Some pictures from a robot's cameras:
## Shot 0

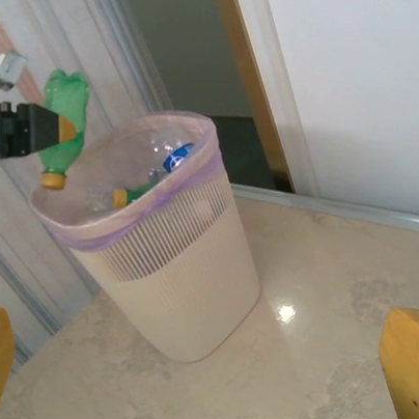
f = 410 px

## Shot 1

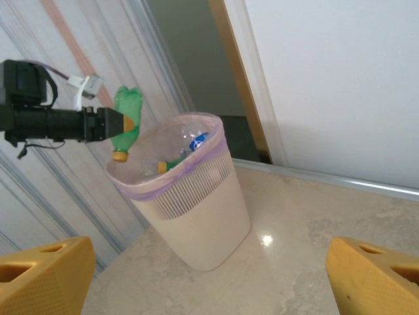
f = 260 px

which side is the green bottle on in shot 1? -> left
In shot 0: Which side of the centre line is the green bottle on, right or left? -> left
